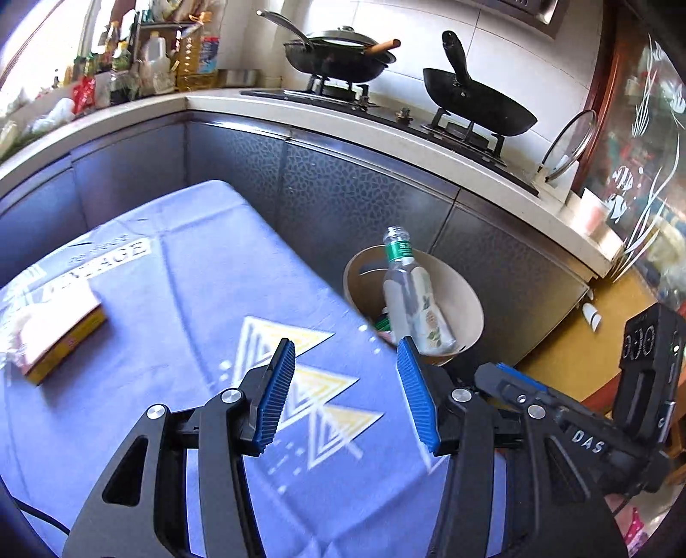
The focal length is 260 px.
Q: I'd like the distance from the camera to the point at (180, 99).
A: 49.2 centimetres
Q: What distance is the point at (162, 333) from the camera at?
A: 18.8 centimetres
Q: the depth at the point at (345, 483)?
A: 14.8 centimetres
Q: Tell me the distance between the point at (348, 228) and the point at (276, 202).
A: 19.6 centimetres
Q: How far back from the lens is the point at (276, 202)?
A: 61.0 centimetres
